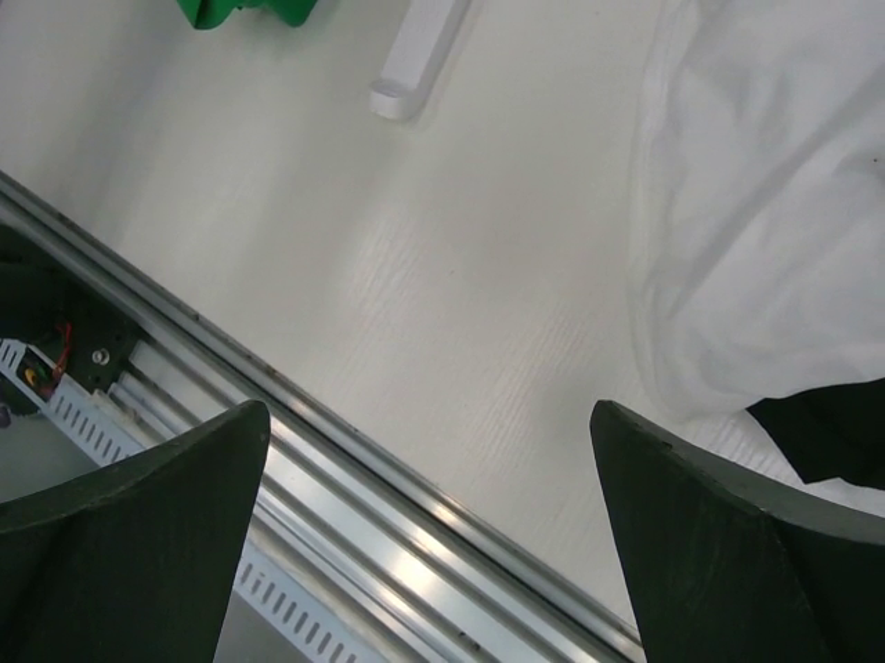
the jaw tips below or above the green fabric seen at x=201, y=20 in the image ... below
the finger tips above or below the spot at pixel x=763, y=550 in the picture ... above
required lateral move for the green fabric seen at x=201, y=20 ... left
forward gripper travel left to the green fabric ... 319mm
